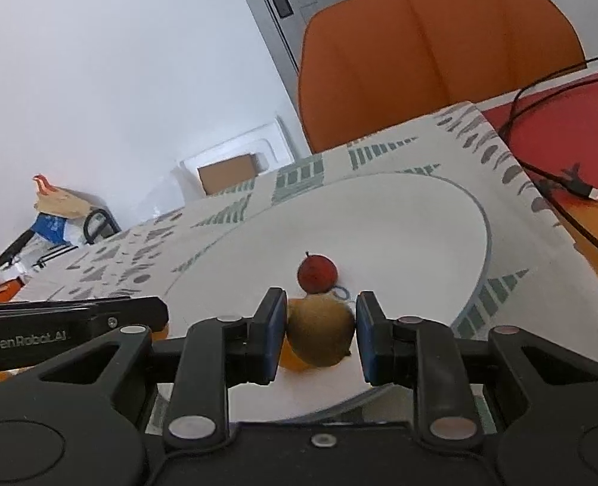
Query: If I'm looking through this camera, how far away is point [332, 344]? Use cm.
Result: ~12 centimeters
Query: Point [109, 0] and the brown kiwi at [321, 331]: which of them is farther from the lens?
Result: point [109, 0]
Query: Please compute the straight-line distance between point [109, 0] and the brown kiwi at [321, 331]. Use cm.
Result: ~184 centimeters
Query: Need depth of point [31, 105] from the camera. Use cm.
Result: ~172 centimeters
Query: How far from the camera would you say point [552, 150] is? Use cm.
Result: ~31 centimeters
Query: What's the depth to point [144, 186]? Use cm.
Result: ~188 centimeters
Query: Given point [284, 151] and point [340, 330], return the one farther from the camera.
Result: point [284, 151]
